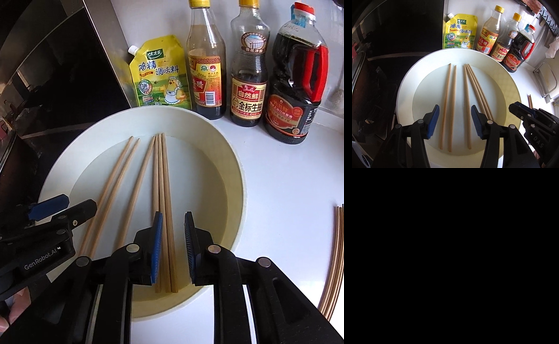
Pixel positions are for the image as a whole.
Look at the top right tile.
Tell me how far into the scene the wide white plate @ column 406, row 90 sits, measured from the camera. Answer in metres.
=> 0.150
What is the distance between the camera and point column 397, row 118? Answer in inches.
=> 4.0
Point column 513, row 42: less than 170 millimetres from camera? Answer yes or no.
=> no
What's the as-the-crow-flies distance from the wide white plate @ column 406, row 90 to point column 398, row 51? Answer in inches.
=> 10.4
